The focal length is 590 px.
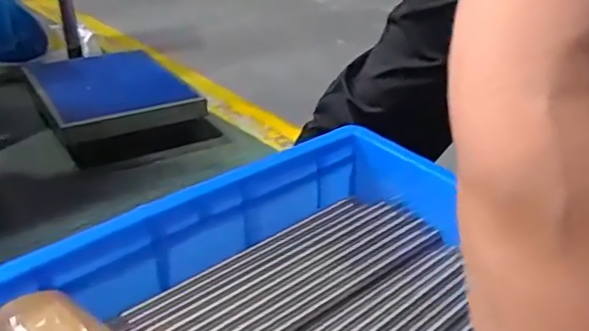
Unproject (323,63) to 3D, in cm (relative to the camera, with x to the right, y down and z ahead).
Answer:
(8.4, -29.3, 169.9)

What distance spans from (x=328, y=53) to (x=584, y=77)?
5.273ft

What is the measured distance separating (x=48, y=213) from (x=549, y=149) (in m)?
0.960

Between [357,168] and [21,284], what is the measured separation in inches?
10.97

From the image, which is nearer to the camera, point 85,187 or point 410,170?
point 410,170

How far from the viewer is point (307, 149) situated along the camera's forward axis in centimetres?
47.4

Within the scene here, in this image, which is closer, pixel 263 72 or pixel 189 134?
pixel 189 134

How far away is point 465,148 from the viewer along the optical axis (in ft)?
0.602

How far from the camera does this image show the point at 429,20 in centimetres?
51.9

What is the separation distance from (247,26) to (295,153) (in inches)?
57.15

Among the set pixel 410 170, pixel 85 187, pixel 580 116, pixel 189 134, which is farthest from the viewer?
pixel 189 134

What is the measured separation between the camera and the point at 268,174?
1.485 ft

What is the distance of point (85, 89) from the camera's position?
122.7 cm

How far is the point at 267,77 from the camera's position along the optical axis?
162.0 cm

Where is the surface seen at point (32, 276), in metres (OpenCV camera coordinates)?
(-0.153, 0.065, 0.345)

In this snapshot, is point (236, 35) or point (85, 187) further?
point (236, 35)

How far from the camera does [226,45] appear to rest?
170.1 cm

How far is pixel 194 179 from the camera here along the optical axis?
1.110 m

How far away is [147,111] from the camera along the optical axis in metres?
1.135

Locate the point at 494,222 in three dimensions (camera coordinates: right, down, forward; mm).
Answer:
(60, 17, 177)

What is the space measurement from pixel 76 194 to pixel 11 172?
0.146m

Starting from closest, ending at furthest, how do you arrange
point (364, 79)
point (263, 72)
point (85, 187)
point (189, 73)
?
point (364, 79) → point (85, 187) → point (189, 73) → point (263, 72)

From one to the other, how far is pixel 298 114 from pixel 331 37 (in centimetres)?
34.5
